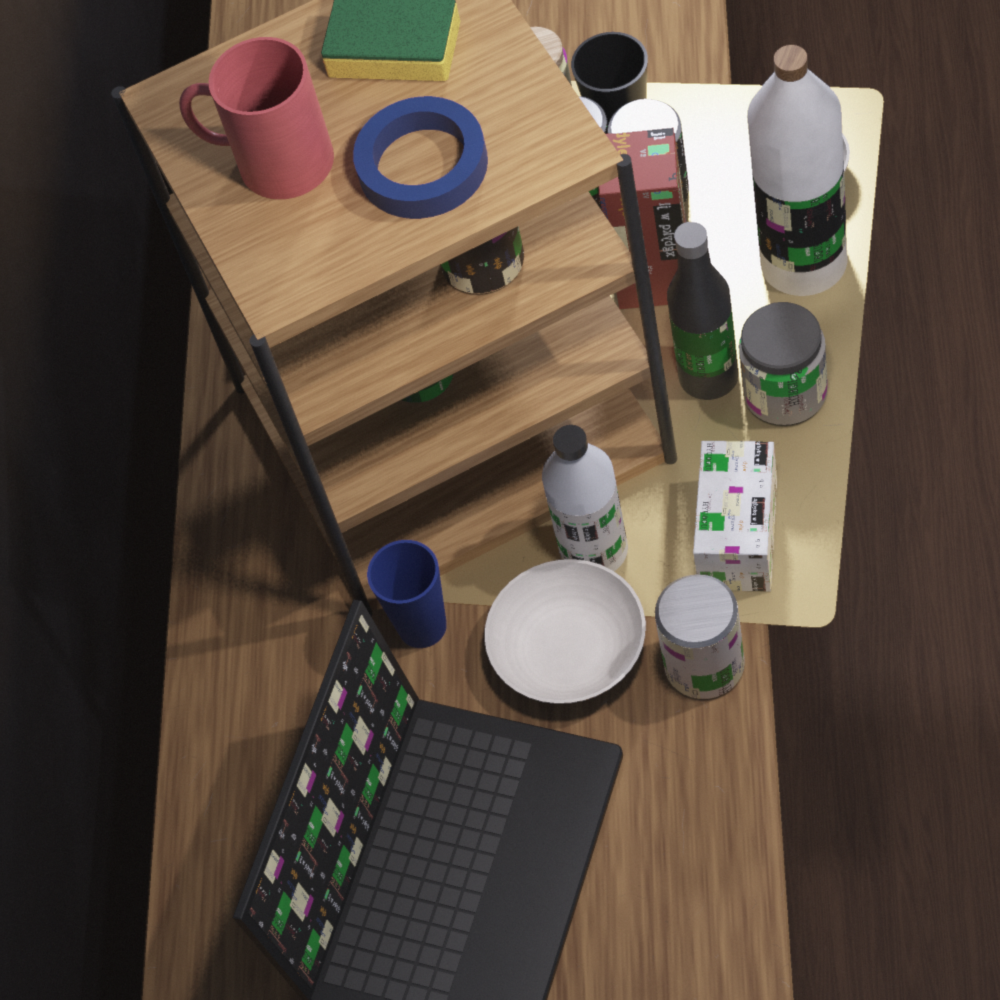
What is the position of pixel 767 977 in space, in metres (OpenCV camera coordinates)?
(0.230, 0.411, 2.178)

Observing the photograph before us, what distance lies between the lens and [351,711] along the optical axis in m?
2.21

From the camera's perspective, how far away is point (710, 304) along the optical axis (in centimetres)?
235.9

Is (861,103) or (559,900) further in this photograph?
(861,103)

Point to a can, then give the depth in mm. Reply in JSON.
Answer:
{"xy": [700, 636], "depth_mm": 2231}

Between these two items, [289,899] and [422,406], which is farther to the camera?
[422,406]

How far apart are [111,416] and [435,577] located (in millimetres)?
510

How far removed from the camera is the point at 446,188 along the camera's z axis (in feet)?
6.69

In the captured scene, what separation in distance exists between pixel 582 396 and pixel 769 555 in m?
0.23

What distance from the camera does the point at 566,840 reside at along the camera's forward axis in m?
2.26

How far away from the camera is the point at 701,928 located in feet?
7.25

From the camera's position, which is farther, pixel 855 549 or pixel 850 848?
pixel 855 549

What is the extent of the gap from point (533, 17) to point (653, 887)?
3.368ft

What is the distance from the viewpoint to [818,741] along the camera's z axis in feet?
10.14

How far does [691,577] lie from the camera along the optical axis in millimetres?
2262

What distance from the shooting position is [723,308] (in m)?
2.37

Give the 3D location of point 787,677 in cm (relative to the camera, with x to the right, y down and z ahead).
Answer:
(35.7, 22.0, 314.0)

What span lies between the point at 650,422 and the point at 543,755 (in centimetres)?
36.2
